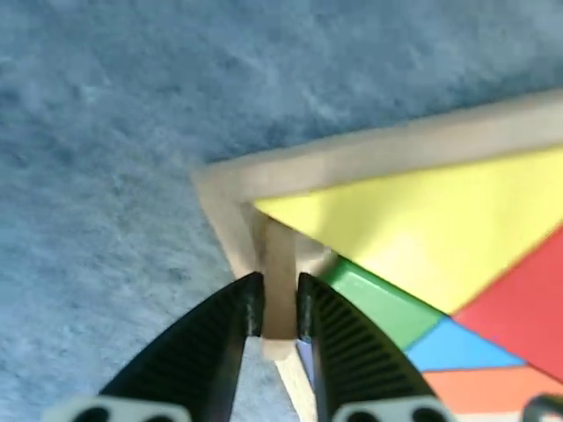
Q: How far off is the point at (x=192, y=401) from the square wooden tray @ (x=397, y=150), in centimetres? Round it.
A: roughly 7 centimetres
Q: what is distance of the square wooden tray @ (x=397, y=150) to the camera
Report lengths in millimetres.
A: roughly 96 millimetres
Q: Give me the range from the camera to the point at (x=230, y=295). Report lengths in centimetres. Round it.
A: roughly 11 centimetres
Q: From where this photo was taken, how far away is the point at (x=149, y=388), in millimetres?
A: roughly 79 millimetres
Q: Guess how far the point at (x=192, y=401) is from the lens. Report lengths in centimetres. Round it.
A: roughly 8 centimetres
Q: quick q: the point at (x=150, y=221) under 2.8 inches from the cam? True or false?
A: false
